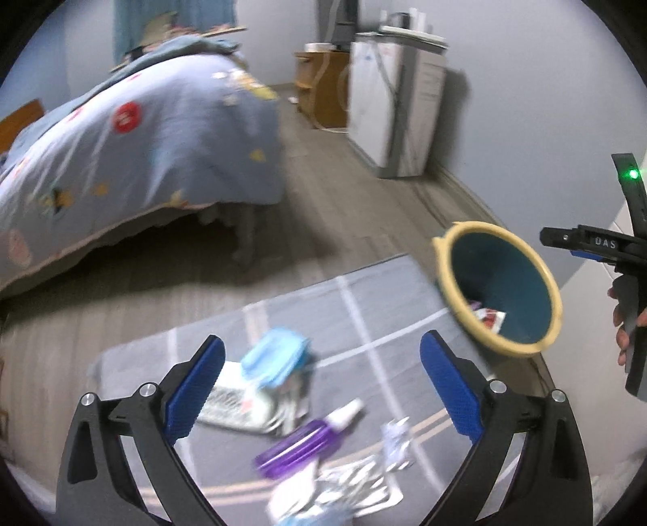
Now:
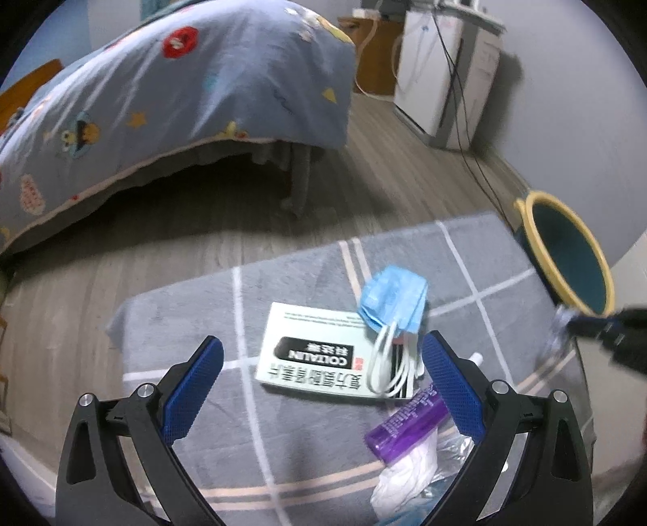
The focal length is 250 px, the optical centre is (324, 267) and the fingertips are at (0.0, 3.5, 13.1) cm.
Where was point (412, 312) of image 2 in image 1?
[281, 369]
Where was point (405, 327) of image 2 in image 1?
[269, 383]
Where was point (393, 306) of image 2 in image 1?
[267, 364]
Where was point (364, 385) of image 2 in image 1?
[251, 422]
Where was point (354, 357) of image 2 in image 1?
[244, 399]
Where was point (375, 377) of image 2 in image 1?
[258, 416]
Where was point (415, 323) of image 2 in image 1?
[281, 379]
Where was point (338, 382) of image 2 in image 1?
[232, 418]
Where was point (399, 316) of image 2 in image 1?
[268, 373]
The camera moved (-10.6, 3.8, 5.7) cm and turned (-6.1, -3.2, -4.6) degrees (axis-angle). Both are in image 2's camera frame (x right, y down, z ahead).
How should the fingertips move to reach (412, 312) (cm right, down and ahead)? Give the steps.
Match in image 1: (281, 369)
Lens distortion: too large to triangulate
Depth by eye ≈ 18.6 cm
Right of the camera ≈ 7.0 cm
Down from the camera ≈ 3.5 cm
Offset = (right, down, depth) - fingertips = (7.0, 3.5, 18.6) - (0.0, 3.5, 13.1) = (7.0, 0.0, 5.5) cm
Is that point where the fingertips would close? no
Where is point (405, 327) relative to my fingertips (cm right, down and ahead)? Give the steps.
Match in image 1: (269, 383)
Lens distortion: too large to triangulate
Depth by eye ≈ 17.3 cm
Right of the camera ≈ 6.0 cm
Down from the camera ≈ 4.4 cm
Offset = (right, down, depth) - fingertips = (6.0, 4.4, 17.3) - (0.0, 3.5, 13.1) = (6.0, 0.9, 4.2) cm
Is that point where the fingertips would close? no
